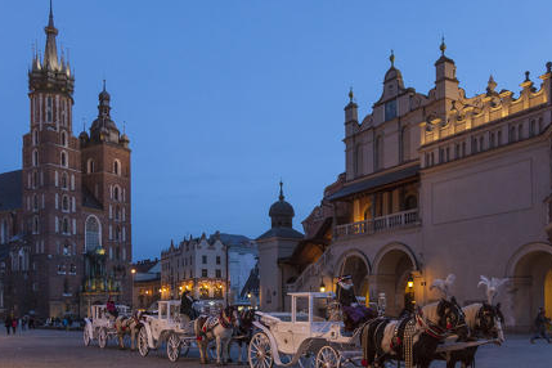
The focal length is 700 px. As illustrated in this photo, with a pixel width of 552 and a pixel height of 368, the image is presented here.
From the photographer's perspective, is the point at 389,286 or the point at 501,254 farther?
the point at 389,286

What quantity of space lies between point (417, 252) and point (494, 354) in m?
14.7

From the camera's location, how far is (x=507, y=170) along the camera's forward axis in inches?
1199

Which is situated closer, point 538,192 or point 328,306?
point 328,306

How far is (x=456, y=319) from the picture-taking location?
1154cm

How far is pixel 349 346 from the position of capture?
1399cm

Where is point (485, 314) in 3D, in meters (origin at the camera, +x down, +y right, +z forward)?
(2.22, 3.57, 11.86)

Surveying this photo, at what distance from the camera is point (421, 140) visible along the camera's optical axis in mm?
36200

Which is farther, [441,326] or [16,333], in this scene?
[16,333]

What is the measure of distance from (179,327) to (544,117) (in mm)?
17530

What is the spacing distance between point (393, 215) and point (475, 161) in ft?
20.5

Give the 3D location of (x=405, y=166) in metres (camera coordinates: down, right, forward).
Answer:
(-0.94, 7.02, 37.78)

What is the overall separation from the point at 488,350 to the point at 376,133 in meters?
20.0

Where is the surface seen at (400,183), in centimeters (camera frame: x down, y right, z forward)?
(-3, 668, 3747)

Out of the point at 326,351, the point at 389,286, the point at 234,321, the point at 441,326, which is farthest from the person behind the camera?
the point at 389,286

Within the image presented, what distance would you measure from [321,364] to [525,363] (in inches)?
258

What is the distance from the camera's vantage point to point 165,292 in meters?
57.0

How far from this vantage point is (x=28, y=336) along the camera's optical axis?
147 ft

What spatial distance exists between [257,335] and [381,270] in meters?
22.2

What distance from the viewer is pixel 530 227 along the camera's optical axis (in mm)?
29035

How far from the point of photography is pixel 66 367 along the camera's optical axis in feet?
63.0

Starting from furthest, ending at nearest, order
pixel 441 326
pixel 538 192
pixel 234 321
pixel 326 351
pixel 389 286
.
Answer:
pixel 389 286, pixel 538 192, pixel 234 321, pixel 326 351, pixel 441 326

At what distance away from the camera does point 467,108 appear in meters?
33.1
